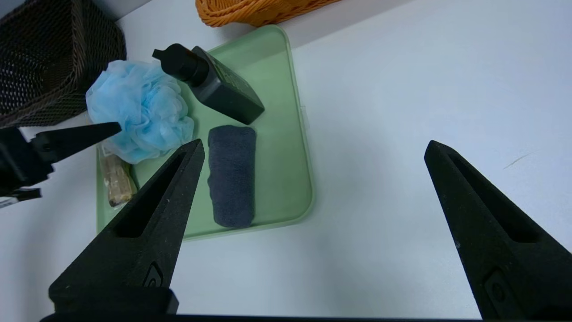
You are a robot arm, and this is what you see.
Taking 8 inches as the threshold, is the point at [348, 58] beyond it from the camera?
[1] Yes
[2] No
1
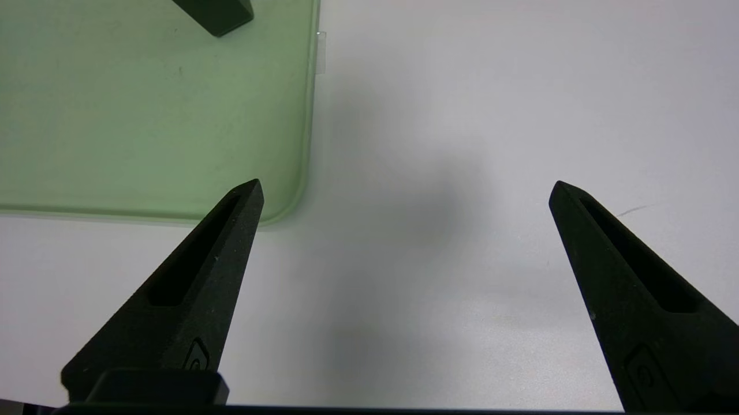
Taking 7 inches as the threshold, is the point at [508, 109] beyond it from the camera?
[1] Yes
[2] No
1
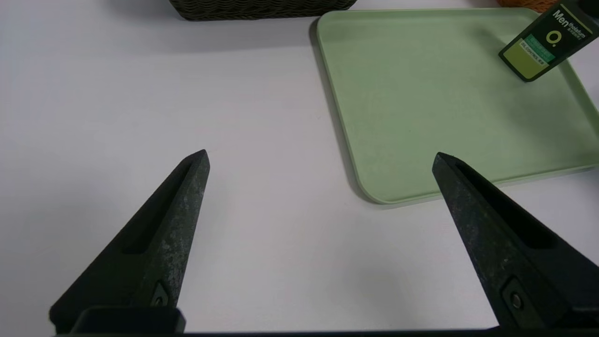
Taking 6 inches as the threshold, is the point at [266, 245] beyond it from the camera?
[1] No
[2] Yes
2
